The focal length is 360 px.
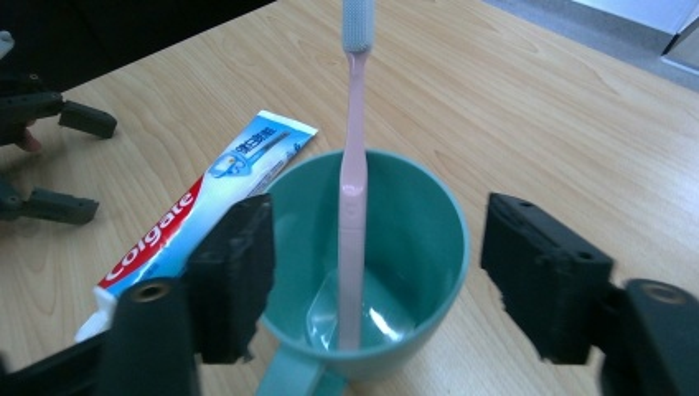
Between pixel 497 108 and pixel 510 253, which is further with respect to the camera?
pixel 497 108

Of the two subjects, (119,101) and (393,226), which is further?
(119,101)

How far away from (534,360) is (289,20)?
42.0 centimetres

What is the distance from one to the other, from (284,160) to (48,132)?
253mm

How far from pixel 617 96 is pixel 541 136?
0.287 feet

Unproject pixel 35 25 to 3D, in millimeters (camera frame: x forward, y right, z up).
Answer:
(890, -782, 429)

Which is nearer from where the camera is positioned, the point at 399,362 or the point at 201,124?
the point at 399,362

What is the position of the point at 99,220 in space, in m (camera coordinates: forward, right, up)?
(0.279, -0.195, -0.018)

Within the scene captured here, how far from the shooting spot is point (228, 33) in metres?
0.425

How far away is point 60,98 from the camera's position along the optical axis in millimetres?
301

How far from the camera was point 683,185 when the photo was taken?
251mm

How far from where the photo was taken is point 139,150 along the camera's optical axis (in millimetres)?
322

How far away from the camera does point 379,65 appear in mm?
362

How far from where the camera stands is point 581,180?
26.1 centimetres

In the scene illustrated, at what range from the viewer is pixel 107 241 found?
0.875ft

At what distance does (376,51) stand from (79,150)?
302 mm

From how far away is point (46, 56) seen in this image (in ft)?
3.093
